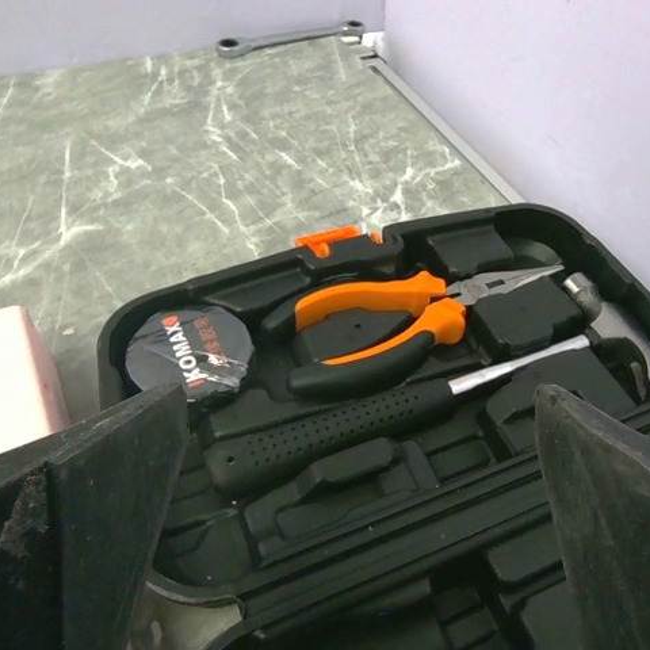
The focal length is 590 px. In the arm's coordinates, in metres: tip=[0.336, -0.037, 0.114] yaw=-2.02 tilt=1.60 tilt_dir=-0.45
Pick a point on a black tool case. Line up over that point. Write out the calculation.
Black tool case: pixel (393, 551)
Going straight down, the gripper lands at: (355, 520)
Error right in the picture ≈ 0.014 m
Error up in the picture ≈ -0.010 m
Picture right, in the arm's axes = (cos(yaw), sin(yaw)) = (cos(-2.02), sin(-2.02)) = (-0.434, -0.901)
Picture up, in the arm's axes = (-sin(yaw), cos(yaw)) = (0.901, -0.434)
Move = error right · picture right + error up · picture up = 0.014 · (-0.434, -0.901) + (-0.010) · (0.901, -0.434) = (-0.015, -0.008) m
Goal = tip + move = (0.336, -0.037) + (-0.015, -0.008) = (0.321, -0.045) m
Distance to move = √((-0.015)² + (-0.008)²) = 0.017 m
Lined up to begin with (within 0.02 m)? 0.017 < 0.02, so yes
